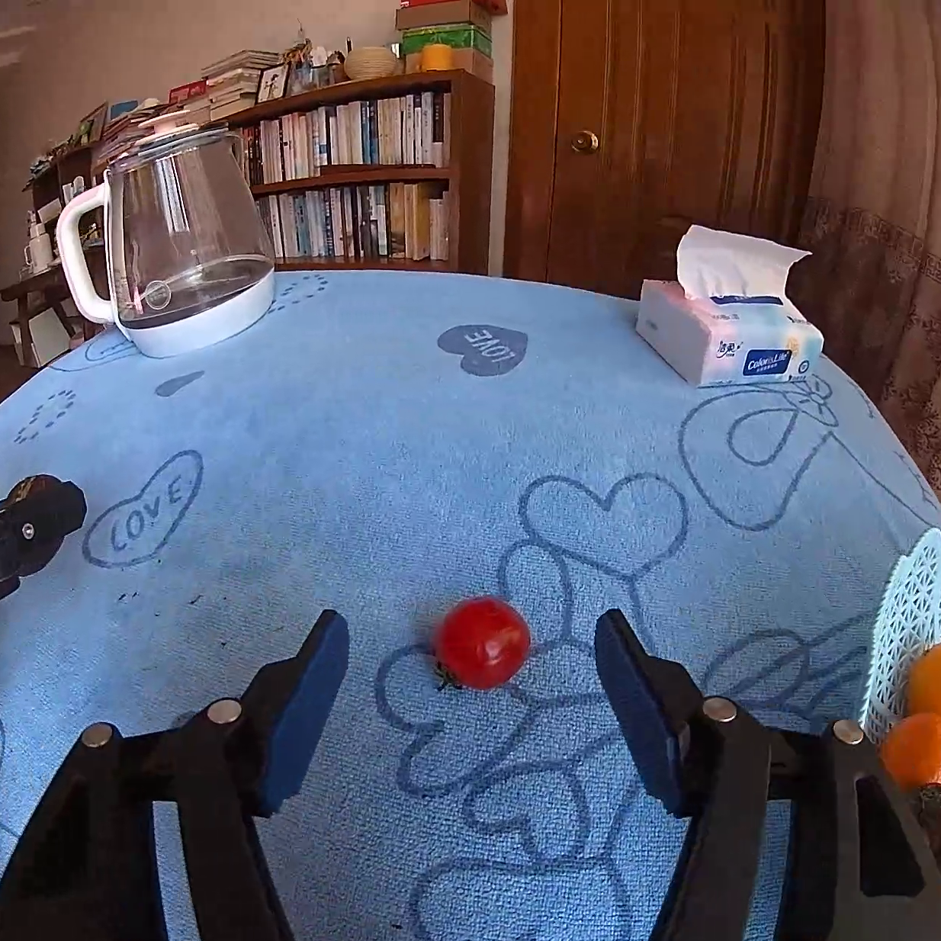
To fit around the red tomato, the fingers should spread 28 millimetres.
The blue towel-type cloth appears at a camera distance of 227 millimetres.
